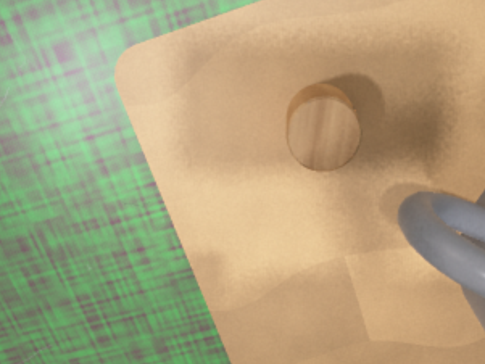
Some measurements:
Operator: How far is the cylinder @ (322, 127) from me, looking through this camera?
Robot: roughly 0.161 metres
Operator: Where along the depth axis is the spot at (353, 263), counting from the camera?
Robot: roughly 0.200 metres
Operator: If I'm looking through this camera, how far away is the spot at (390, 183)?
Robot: roughly 0.190 metres
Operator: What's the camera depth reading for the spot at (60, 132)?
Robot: roughly 0.195 metres
